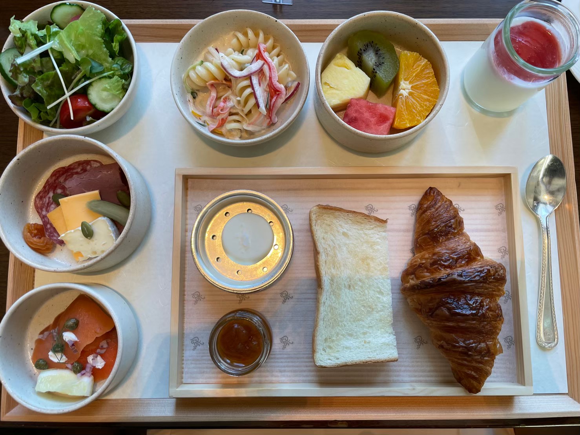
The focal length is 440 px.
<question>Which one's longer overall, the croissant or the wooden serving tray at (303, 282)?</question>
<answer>the wooden serving tray</answer>
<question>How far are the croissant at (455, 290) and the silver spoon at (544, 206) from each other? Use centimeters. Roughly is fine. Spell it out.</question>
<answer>ten centimetres</answer>
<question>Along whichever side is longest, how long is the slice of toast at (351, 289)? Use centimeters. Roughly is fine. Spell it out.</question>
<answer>eleven centimetres</answer>
